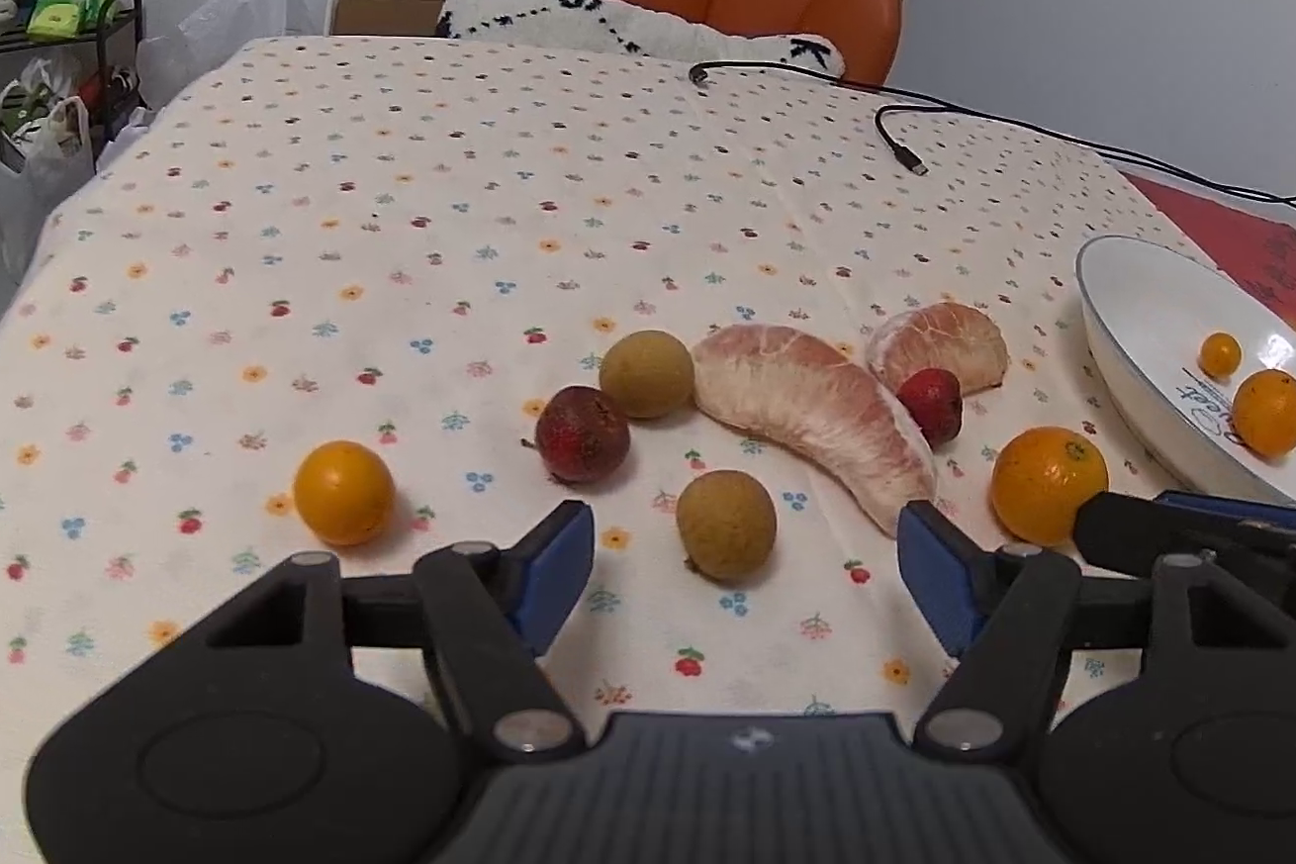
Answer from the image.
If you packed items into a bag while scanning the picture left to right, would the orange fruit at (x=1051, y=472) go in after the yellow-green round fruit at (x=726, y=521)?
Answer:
Yes
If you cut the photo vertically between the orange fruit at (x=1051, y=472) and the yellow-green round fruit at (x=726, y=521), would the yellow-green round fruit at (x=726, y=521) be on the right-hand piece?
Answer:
No
